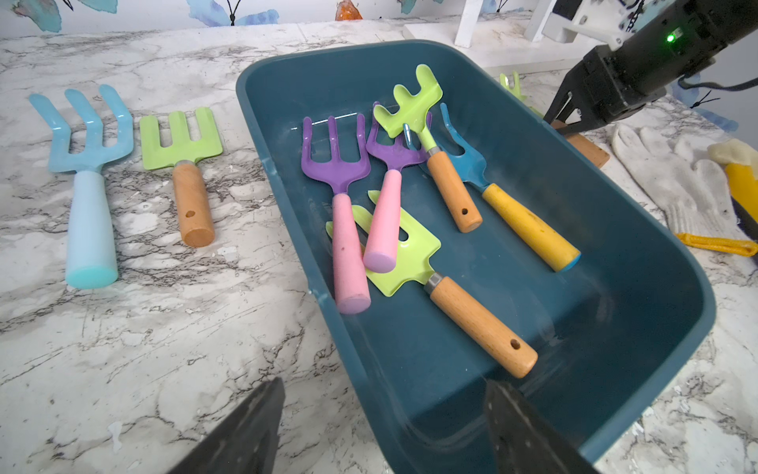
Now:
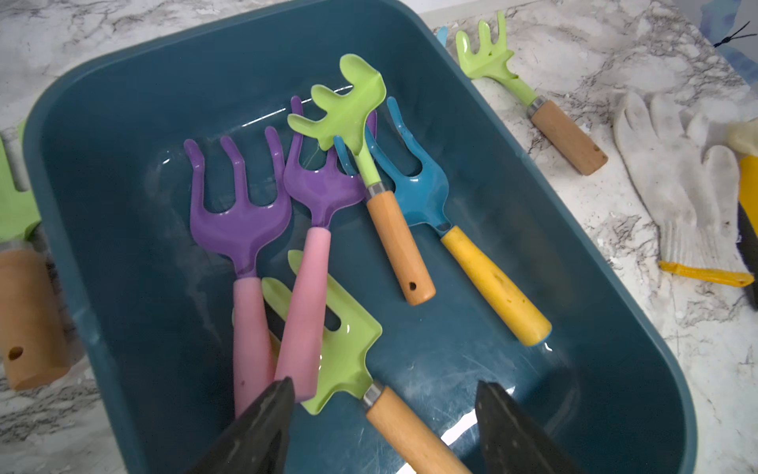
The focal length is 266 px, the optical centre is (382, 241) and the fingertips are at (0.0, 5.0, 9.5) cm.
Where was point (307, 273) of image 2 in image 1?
[386, 194]
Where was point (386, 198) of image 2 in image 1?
[443, 155]
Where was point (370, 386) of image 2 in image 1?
[433, 274]
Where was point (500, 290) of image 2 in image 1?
[534, 224]
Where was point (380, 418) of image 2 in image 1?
[444, 290]
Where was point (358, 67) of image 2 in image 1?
[427, 76]
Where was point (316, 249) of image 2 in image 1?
[393, 181]
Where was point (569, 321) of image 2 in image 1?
[596, 251]
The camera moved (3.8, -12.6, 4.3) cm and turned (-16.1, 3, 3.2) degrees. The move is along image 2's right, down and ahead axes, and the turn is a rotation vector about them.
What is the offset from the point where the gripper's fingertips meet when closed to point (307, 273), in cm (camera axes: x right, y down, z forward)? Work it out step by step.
Match in image 1: (386, 194)
Lens distortion: small
With the camera's turn undone = (386, 194) rotated by (16.1, -3, -3.2) degrees = (367, 111)
Shift in y = 111 - 273 = -162 px
Pixels from centre = 111 - 241 = -130 px
Depth = (focal length × move down - pixels from centre × move ahead) / shift = (266 × (-12.6) - (-130) × 4.3) / (-162) = (-3351.6 - (-559)) / (-162) = -2792.6 / (-162) = 17.2 cm
Right of the camera = (x - centre x) × depth / focal length = (307 - 382) × 17.2 / 266 = -4.8 cm
Down from the camera = (y - centre y) × depth / focal length = (273 - 241) × 17.2 / 266 = 2.1 cm
From the fingertips = (right, down, depth) - fingertips = (-4.8, 2.1, 17.2) - (0.0, 5.0, 9.5) = (-4.8, -2.9, 7.7) cm
Would the fingertips close on that exact spot? no
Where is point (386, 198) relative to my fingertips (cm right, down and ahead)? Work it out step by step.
Match in image 1: (443, 155)
Lens distortion: small
With the camera's turn undone = (443, 155) rotated by (16.1, -3, -3.2) degrees = (429, 60)
Shift in y = 60 - 198 = -138 px
Pixels from centre = 60 - 241 = -181 px
Depth = (focal length × move down - pixels from centre × move ahead) / shift = (266 × (-12.6) - (-181) × 4.3) / (-138) = (-3351.6 - (-778.3)) / (-138) = -2573.3 / (-138) = 18.6 cm
Right of the camera ≈ 0.3 cm
Down from the camera ≈ -2.8 cm
From the fingertips = (right, down, depth) - fingertips = (0.3, -2.8, 18.6) - (0.0, 5.0, 9.5) = (0.3, -7.8, 9.1) cm
Would the fingertips close on that exact spot? no
